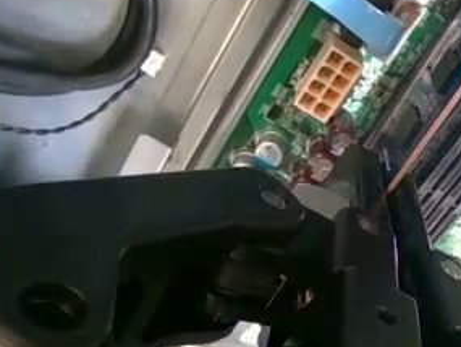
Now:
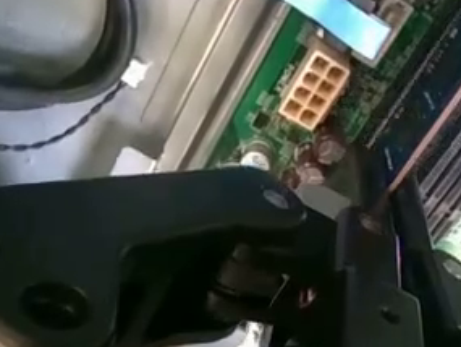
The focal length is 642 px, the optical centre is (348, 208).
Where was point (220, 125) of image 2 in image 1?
[235, 115]
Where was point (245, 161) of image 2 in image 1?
[258, 151]
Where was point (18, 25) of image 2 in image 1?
[43, 13]
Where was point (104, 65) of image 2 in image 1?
[124, 54]
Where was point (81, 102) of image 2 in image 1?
[101, 90]
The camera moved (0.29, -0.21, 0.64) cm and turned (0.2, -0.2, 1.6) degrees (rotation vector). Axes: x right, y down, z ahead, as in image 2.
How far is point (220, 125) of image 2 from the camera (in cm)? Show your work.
Same point in image 1: (235, 115)
Lens distortion: small
With the camera's turn undone = (235, 115) rotated by (-0.2, 0.2, -1.6) degrees = (235, 120)
Disparity in x = 235 - 220 = 15 px
Pixels from centre = 235 - 348 = -113 px
Depth = (focal length · move right - pixels from centre · move ahead) / disparity = (642 · 0.29 - (-113) · 0.64) / 15 = (186.18 - (-72.32)) / 15 = 258.5 / 15 = 17.2 cm
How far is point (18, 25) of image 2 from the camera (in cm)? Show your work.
Same point in image 1: (43, 13)
Lens distortion: small
With the camera's turn undone = (43, 13) rotated by (-0.2, 0.2, -1.6) degrees = (41, 24)
Disparity in x = 41 - 18 = 23 px
Pixels from centre = 41 - 348 = -307 px
Depth = (focal length · move right - pixels from centre · move ahead) / disparity = (642 · 0.29 - (-307) · 0.64) / 23 = (186.18 - (-196.48)) / 23 = 382.66 / 23 = 16.6 cm
